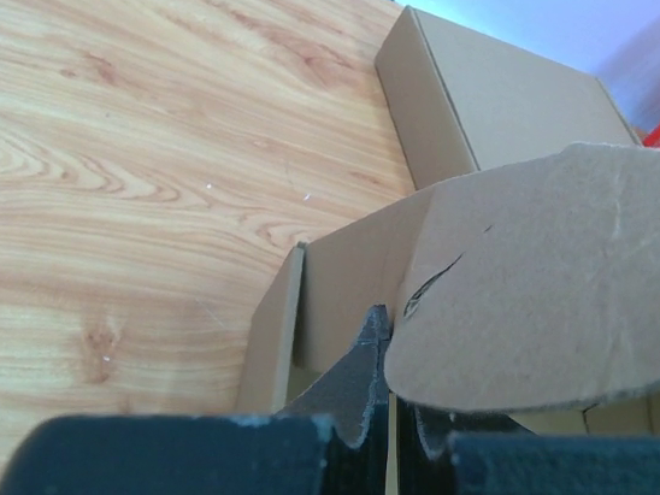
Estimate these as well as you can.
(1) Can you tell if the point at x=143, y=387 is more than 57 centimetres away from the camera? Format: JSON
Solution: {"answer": false}
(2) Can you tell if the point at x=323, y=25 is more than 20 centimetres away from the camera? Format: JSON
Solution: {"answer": true}
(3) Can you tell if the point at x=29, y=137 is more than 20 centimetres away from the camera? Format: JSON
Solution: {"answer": true}
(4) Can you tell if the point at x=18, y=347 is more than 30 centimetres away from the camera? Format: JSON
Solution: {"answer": false}
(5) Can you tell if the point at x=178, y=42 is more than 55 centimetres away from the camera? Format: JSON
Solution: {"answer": false}
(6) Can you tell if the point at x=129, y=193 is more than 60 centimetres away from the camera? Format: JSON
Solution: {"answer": false}
